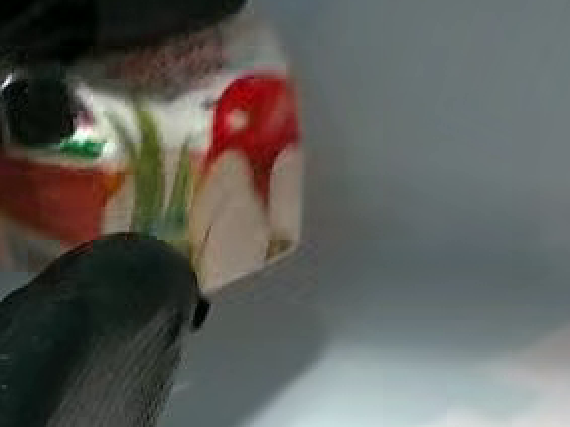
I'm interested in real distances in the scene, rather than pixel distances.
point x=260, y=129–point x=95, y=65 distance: 1.6 in.
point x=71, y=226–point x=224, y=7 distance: 2.4 in.
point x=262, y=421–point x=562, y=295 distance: 5.1 in.
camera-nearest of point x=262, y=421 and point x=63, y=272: Point x=63, y=272.
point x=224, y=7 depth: 7.4 in.
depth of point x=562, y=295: 11.5 in.
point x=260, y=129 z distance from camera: 7.6 in.
